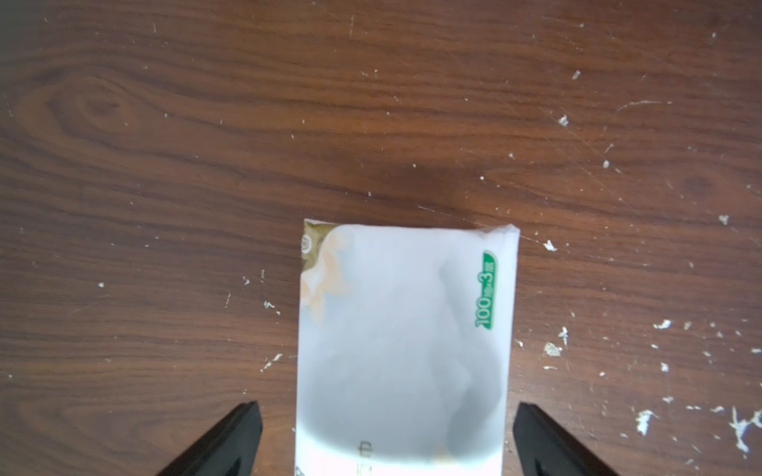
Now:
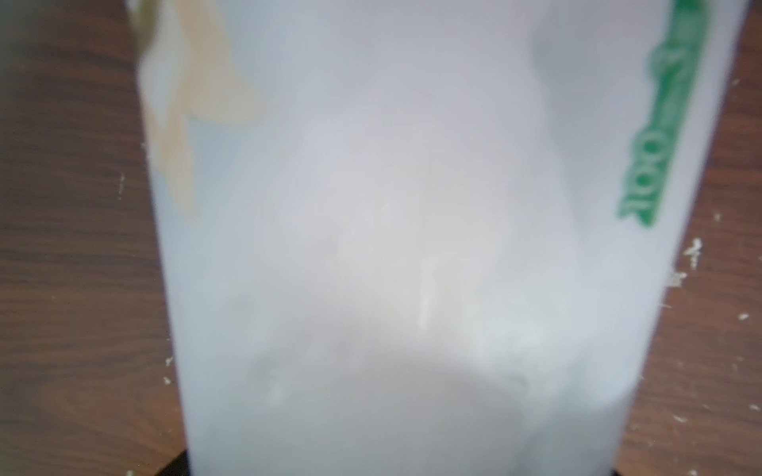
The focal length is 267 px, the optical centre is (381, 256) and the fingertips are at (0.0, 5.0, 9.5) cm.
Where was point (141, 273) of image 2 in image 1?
[232, 350]
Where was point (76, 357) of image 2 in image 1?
[182, 406]
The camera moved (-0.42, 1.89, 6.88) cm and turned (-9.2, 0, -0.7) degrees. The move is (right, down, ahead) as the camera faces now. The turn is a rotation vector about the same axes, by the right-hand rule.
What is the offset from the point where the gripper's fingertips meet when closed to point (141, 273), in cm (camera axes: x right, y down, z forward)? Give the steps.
In image 1: (232, 350)
Lens distortion: small
Corrected for the turn = (232, 350) rotated by (9.2, 0, 0.7) degrees = (237, 302)
Parallax in x = 237 − 141 = 96 px
Pixels from centre = 237 − 381 = -144 px
Depth = (focal length × move right − pixels from centre × move ahead) ÷ parallax = (267 × (-0.42) − (-144) × 6.88) ÷ 96 = (-112.14 − (-990.72)) ÷ 96 = 878.58 ÷ 96 = 9.2 cm
Right of the camera = (x − centre x) × depth ÷ focal length = (141 − 381) × 9.2 ÷ 267 = -8.3 cm
Down from the camera = (y − centre y) × depth ÷ focal length = (273 − 256) × 9.2 ÷ 267 = 0.6 cm
Offset = (right, down, depth) − fingertips = (-8.3, 0.6, 9.2) − (0.0, 5.0, 9.5) = (-8.3, -4.4, -0.3) cm
Between the fingers? no
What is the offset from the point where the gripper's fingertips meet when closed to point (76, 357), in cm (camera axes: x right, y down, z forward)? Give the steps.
In image 1: (182, 406)
Lens distortion: small
Corrected for the turn = (182, 406) rotated by (9.2, 0, 0.7) degrees = (195, 352)
Parallax in x = 195 − 76 = 119 px
Pixels from centre = 195 − 381 = -186 px
Depth = (focal length × move right − pixels from centre × move ahead) ÷ parallax = (267 × (-0.42) − (-186) × 6.88) ÷ 119 = (-112.14 − (-1279.68)) ÷ 119 = 1167.54 ÷ 119 = 9.8 cm
Right of the camera ≈ -11.3 cm
Down from the camera ≈ 3.4 cm
Offset = (right, down, depth) − fingertips = (-11.3, 3.4, 9.8) − (0.0, 5.0, 9.5) = (-11.3, -1.6, 0.3) cm
Between the fingers? no
